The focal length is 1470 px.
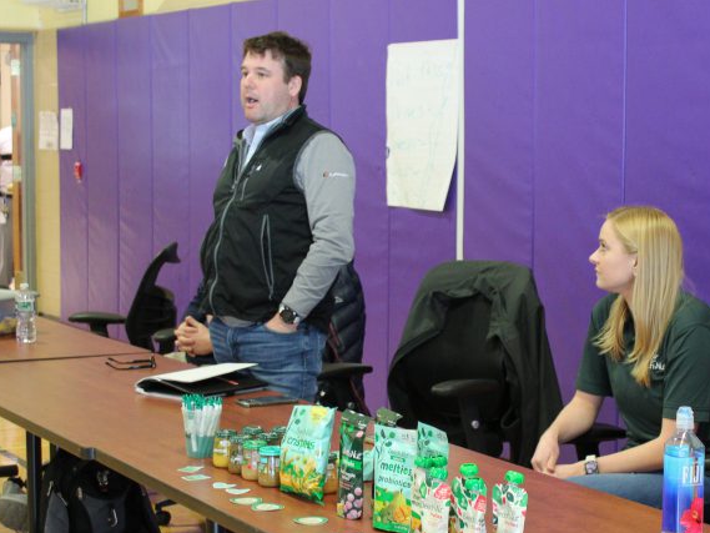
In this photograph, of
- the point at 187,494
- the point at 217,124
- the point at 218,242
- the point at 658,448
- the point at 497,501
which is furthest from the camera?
the point at 217,124

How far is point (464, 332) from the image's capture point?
4491 millimetres

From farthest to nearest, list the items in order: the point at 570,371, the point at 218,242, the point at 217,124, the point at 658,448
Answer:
the point at 217,124 → the point at 570,371 → the point at 218,242 → the point at 658,448

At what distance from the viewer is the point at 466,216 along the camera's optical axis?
6.07 meters

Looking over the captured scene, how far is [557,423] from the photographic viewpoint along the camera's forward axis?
12.7ft

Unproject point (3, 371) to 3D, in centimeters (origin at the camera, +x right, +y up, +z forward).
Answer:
(-105, -32, 448)

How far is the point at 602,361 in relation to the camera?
3839 millimetres

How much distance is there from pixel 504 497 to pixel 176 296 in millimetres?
6476

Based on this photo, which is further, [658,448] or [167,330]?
[167,330]

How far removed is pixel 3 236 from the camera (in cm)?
1265

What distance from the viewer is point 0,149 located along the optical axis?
42.4 ft

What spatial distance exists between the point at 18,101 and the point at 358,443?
9599 millimetres

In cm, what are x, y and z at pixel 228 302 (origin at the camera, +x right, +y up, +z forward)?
(-37, -11, 439)

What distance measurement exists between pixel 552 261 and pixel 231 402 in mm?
2019

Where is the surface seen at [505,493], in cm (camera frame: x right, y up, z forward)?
(25, -38, 243)

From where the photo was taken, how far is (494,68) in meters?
5.89

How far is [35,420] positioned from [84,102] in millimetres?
6821

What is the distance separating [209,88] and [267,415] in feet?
15.6

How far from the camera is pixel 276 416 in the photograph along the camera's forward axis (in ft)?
12.1

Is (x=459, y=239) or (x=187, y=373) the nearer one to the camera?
(x=187, y=373)

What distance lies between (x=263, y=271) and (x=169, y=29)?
471 centimetres

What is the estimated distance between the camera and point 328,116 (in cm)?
709

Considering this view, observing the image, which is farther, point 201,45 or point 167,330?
point 201,45
